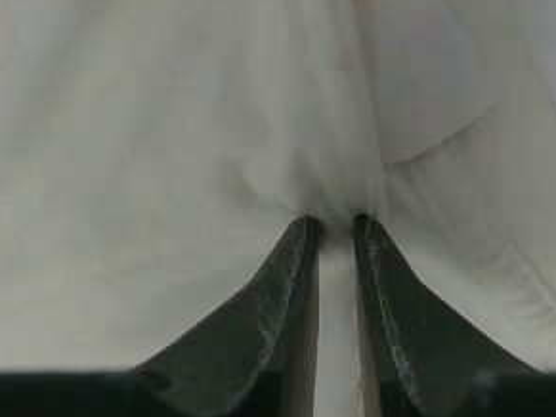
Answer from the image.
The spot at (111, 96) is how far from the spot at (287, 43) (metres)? Approx. 0.041 m
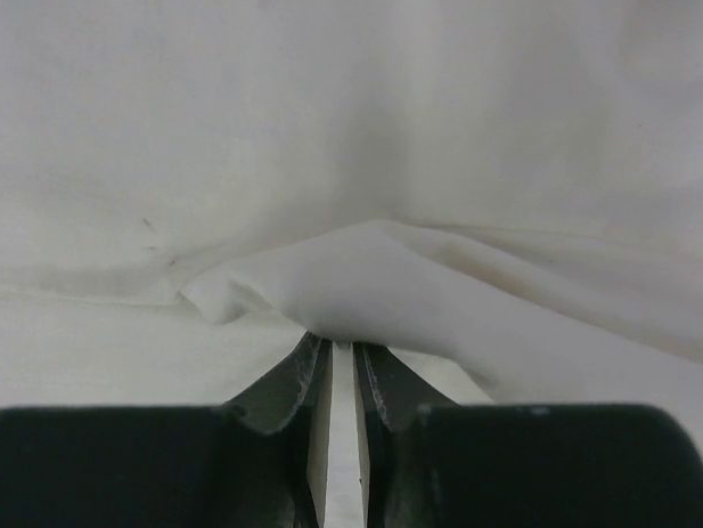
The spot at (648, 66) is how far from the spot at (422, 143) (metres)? Approx. 0.071 m
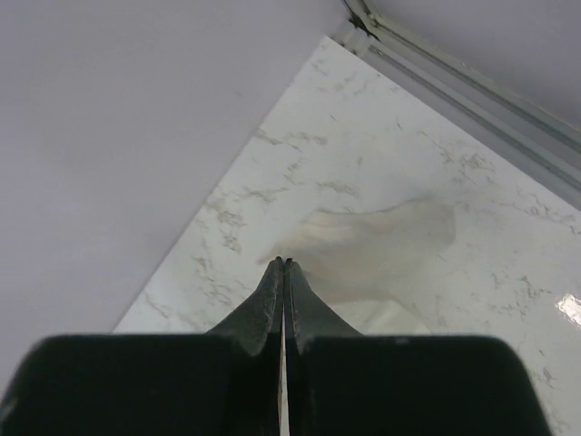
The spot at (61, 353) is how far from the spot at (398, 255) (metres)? Approx. 0.467 m
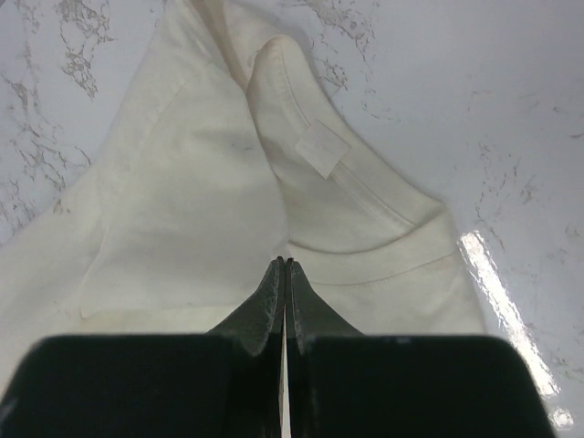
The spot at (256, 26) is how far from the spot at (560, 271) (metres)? Approx. 0.242 m
